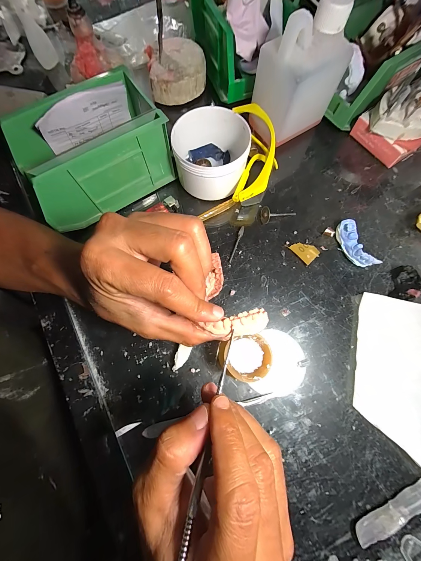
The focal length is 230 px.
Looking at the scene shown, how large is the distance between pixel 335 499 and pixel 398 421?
9.7 centimetres

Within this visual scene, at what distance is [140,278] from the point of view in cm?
12.9

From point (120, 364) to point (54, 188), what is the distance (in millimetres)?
212

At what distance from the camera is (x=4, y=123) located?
0.23 m

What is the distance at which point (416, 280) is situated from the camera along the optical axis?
0.25 m

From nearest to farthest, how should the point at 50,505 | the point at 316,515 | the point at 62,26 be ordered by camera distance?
1. the point at 316,515
2. the point at 50,505
3. the point at 62,26

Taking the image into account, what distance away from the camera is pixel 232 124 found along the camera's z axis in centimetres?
28.3

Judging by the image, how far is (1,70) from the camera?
0.37 meters

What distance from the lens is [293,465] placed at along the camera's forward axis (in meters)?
0.22

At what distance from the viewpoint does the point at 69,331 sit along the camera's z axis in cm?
26.1

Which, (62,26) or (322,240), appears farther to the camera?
(62,26)

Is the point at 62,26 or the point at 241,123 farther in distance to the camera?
the point at 62,26

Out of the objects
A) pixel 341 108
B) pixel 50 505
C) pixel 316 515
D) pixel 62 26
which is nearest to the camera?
pixel 316 515

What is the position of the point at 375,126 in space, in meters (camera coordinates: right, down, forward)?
(0.214, -0.200, 0.293)

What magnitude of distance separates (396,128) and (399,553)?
448mm

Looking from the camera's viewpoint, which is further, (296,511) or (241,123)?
(241,123)

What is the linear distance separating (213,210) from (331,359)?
224mm

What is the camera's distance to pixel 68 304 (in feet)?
0.89

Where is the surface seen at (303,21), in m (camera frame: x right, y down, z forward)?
(0.092, -0.255, 0.222)

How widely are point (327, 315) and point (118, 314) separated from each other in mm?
229

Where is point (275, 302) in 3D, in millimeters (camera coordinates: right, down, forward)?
(77, 26, 269)

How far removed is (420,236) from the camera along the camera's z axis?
11.59 inches

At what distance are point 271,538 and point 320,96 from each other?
41.1 cm
